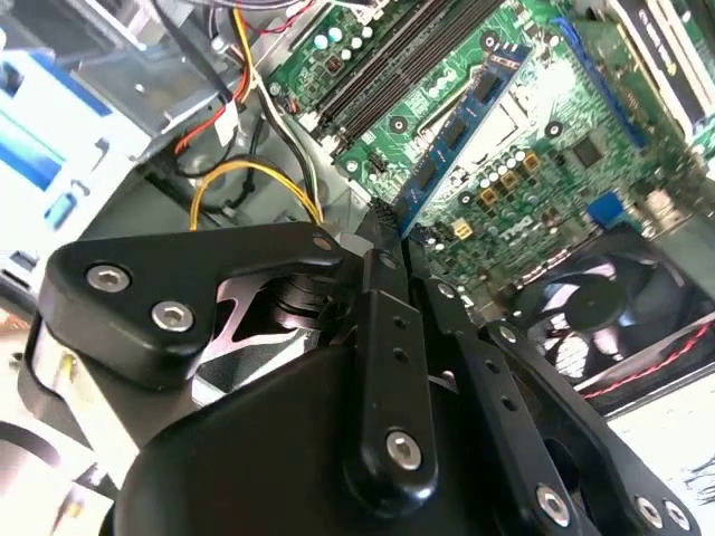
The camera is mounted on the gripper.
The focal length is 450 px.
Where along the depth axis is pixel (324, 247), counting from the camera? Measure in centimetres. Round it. 11 centimetres
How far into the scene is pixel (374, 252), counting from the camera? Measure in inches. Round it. 5 inches
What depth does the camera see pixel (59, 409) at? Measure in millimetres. 77 millimetres
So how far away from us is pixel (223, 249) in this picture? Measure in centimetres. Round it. 9 centimetres
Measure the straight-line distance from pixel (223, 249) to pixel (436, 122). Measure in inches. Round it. 9 inches
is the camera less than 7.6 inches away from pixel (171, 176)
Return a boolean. False
